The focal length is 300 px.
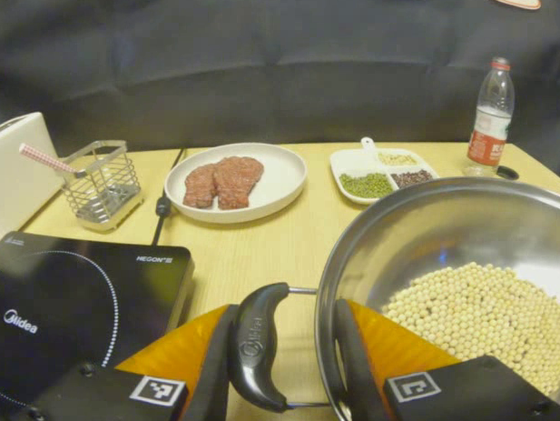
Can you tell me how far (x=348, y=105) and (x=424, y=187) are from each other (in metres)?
0.38

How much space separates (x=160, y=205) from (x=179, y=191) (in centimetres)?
7.5

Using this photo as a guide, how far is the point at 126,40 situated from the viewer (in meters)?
0.42

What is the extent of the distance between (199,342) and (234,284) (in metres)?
0.18

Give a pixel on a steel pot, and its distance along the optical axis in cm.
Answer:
(490, 230), 21.8 cm

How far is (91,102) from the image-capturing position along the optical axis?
1.664 feet

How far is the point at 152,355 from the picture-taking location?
0.292ft

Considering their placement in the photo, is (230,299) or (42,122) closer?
(230,299)

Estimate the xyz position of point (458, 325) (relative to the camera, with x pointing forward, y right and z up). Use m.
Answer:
(0.174, 0.134, -0.104)

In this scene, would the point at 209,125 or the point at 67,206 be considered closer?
the point at 67,206

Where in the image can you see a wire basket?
[104, 180]

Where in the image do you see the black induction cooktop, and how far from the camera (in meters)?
[54,312], 0.177 meters

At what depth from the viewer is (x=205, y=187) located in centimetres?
42.1

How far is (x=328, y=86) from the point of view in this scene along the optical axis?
1.657 feet

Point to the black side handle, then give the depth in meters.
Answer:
[256,346], 0.108 meters

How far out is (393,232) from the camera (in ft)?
0.68

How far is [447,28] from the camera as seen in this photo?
0.40 meters

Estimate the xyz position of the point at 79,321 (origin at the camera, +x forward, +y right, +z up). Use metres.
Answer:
(0.174, -0.158, -0.106)

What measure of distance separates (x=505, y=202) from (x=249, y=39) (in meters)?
0.51

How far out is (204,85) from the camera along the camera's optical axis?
19.97 inches

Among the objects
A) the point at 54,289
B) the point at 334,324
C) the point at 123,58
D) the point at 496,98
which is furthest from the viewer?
the point at 123,58
